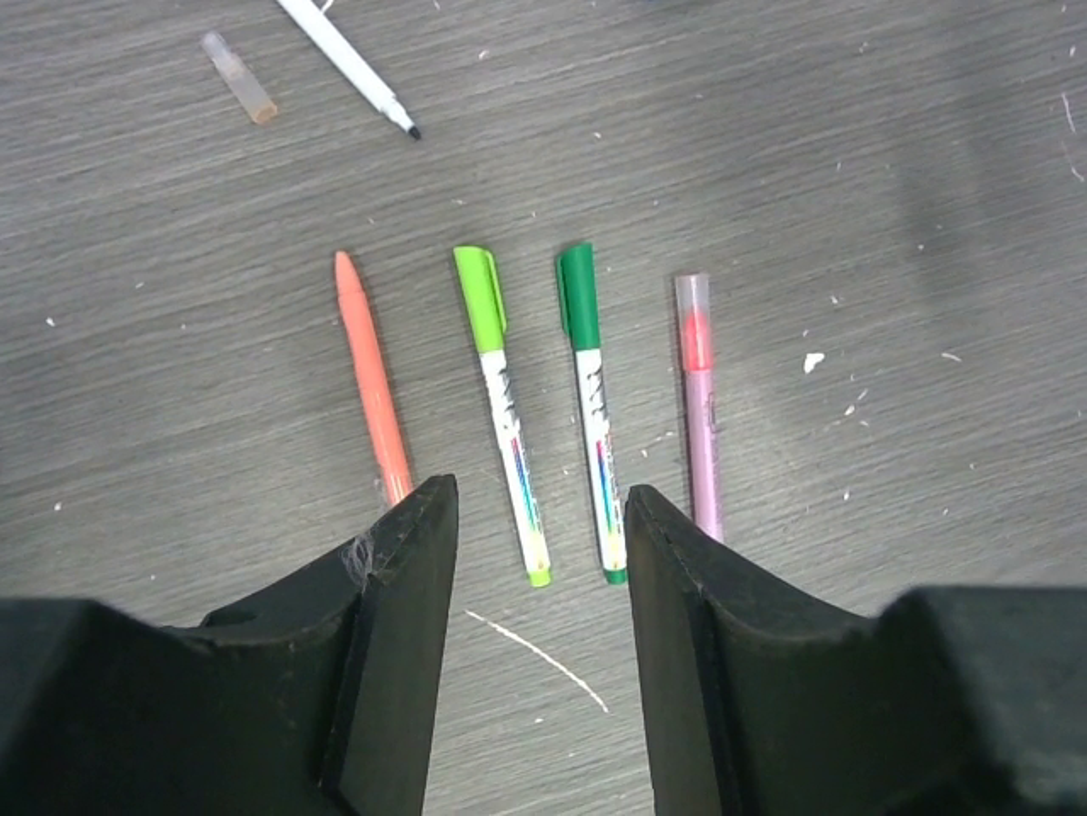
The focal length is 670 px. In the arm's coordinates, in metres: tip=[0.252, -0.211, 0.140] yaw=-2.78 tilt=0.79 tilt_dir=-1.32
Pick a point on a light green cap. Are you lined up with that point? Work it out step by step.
Light green cap: at (478, 271)
Going straight down, the gripper lands at: (505, 424)
Gap right in the image ≈ -0.011 m
Gap up in the image ≈ 0.060 m
Image right, in the arm's axes = (cos(yaw), sin(yaw)) = (cos(-2.78), sin(-2.78)) = (-0.935, -0.354)
Image up, in the arm's axes = (-sin(yaw), cos(yaw)) = (0.354, -0.935)
Move = gap right * image right + gap up * image up = -0.011 * (-0.935, -0.354) + 0.060 * (0.354, -0.935) = (0.032, -0.052) m
Target = tip + move = (0.252, -0.211) + (0.032, -0.052) = (0.284, -0.263) m
Length of the move = sqrt(0.032^2 + (-0.052)^2) = 0.061 m
Lined up (within 0.02 m)? 0.061 >= 0.02, so no
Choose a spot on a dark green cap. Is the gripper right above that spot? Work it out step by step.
Dark green cap: at (574, 262)
Going straight down, the gripper lands at: (505, 424)
Gap right in the image ≈ 0.027 m
Gap up in the image ≈ 0.063 m
Image right, in the arm's axes = (cos(yaw), sin(yaw)) = (cos(-2.78), sin(-2.78)) = (-0.935, -0.354)
Image up, in the arm's axes = (-sin(yaw), cos(yaw)) = (0.354, -0.935)
Move = gap right * image right + gap up * image up = 0.027 * (-0.935, -0.354) + 0.063 * (0.354, -0.935) = (-0.003, -0.068) m
Target = tip + move = (0.252, -0.211) + (-0.003, -0.068) = (0.249, -0.279) m
Length of the move = sqrt((-0.003)^2 + (-0.068)^2) = 0.068 m
Lined up (within 0.02 m)? 0.068 >= 0.02, so no
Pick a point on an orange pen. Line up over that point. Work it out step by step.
Orange pen: at (371, 378)
Going straight down, the gripper lands at: (505, 424)
Gap right in the image ≈ -0.052 m
Gap up in the image ≈ 0.018 m
Image right, in the arm's axes = (cos(yaw), sin(yaw)) = (cos(-2.78), sin(-2.78)) = (-0.935, -0.354)
Image up, in the arm's axes = (-sin(yaw), cos(yaw)) = (0.354, -0.935)
Move = gap right * image right + gap up * image up = -0.052 * (-0.935, -0.354) + 0.018 * (0.354, -0.935) = (0.055, 0.002) m
Target = tip + move = (0.252, -0.211) + (0.055, 0.002) = (0.307, -0.209) m
Length of the move = sqrt(0.055^2 + 0.002^2) = 0.055 m
Lined up already (within 0.02 m)? 0.055 >= 0.02, so no
